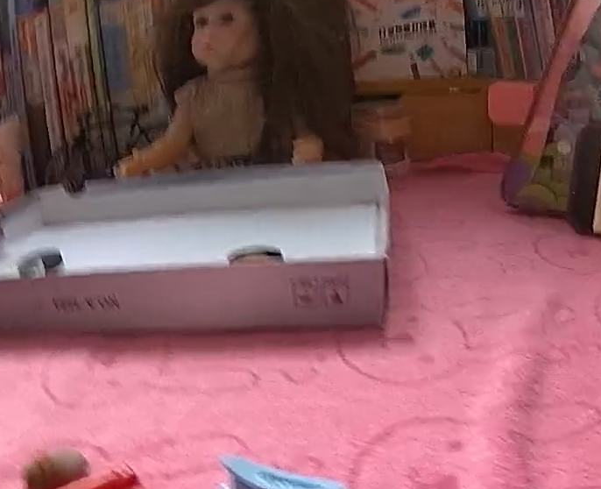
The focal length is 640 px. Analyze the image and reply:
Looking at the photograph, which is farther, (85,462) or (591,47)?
(591,47)

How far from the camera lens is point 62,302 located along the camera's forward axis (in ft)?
1.055

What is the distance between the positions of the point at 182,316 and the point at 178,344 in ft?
0.051

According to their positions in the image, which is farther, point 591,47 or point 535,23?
point 535,23

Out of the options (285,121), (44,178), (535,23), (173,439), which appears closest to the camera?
(173,439)

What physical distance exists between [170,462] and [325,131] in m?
0.390

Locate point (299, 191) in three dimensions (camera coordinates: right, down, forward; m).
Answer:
(-0.001, -0.043, 0.522)

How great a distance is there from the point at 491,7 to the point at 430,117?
0.442 feet

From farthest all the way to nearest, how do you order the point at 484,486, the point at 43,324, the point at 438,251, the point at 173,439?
the point at 438,251
the point at 43,324
the point at 173,439
the point at 484,486

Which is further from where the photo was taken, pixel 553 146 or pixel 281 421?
pixel 553 146

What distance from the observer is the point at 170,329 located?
0.320 meters

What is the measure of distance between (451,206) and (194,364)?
0.946 ft

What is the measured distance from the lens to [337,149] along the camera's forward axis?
56.9cm

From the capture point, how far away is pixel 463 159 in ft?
2.091

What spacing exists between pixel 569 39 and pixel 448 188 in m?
0.184

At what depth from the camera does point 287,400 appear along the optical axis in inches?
9.98

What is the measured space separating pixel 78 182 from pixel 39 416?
1.465 ft

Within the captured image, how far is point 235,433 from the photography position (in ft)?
0.771

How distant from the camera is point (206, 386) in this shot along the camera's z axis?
0.269m

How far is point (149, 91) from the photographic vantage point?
681 millimetres

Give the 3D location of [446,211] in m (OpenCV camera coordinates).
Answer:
(0.111, -0.027, 0.495)

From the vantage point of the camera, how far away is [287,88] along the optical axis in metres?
0.549

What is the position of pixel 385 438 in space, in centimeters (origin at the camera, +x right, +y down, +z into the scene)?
(3.0, 6.8, 22.3)
